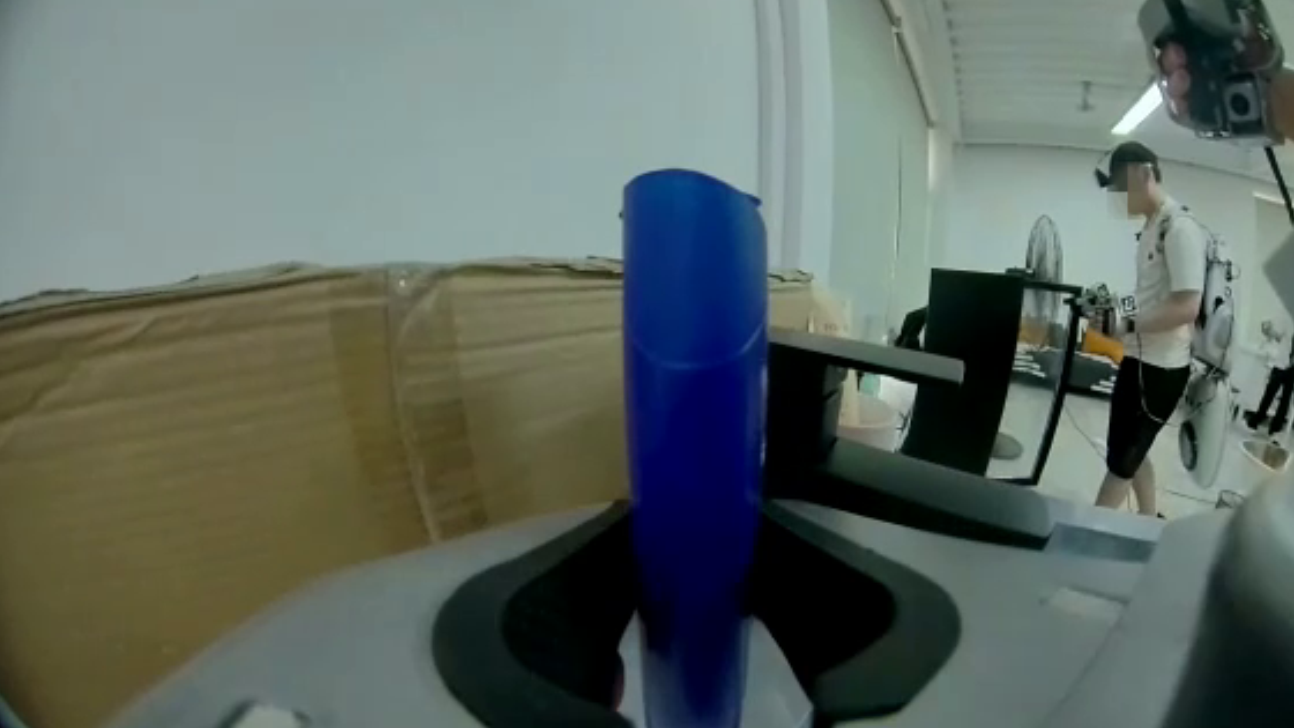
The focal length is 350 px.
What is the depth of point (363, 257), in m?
0.114
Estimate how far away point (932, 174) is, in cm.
293.3
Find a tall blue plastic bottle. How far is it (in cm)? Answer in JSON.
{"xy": [692, 232], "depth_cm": 7.4}
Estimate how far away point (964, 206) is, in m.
3.239
